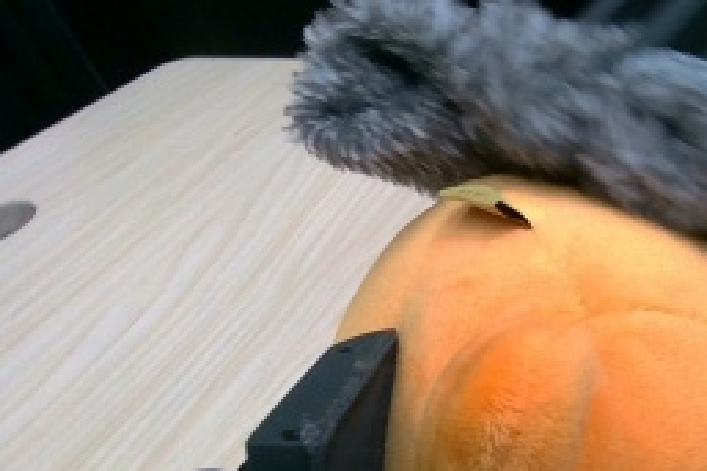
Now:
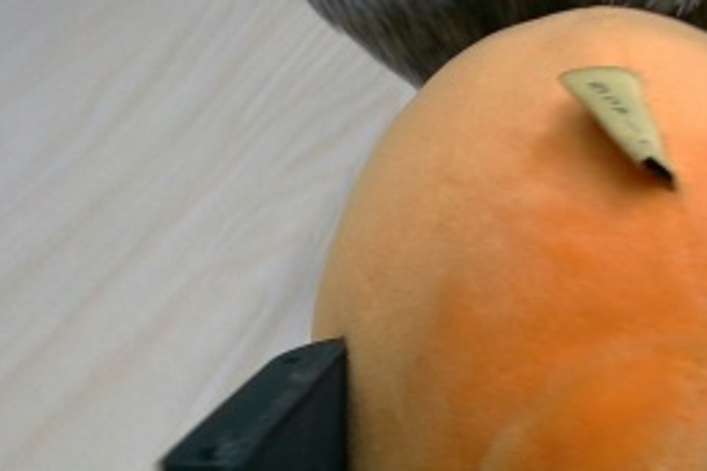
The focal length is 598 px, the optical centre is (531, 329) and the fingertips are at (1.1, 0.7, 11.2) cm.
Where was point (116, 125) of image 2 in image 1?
[189, 287]
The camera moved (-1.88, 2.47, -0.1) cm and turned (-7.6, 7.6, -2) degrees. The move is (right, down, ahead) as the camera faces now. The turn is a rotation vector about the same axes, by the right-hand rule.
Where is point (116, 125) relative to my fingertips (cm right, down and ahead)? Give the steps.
Match in image 1: (189, 287)
Lens distortion: small
Corrected for the turn = (189, 287) rotated by (7.6, -7.6, 2) degrees = (69, 183)
Shift in y = 183 - 125 = 58 px
Pixels from centre = 183 - 329 = -146 px
Depth = (focal length × move down - pixels from centre × move ahead) / shift = (598 × 2.47 - (-146) × (-0.1)) / 58 = (1477.06 - 14.6) / 58 = 1462.46 / 58 = 25.2 cm
Right of the camera ≈ -17.6 cm
Down from the camera ≈ -8.7 cm
From the fingertips = (right, down, depth) - fingertips = (-17.6, -8.7, 25.2) - (1.1, 0.7, 11.2) = (-18.7, -9.4, 14.0) cm
Between the fingers? no
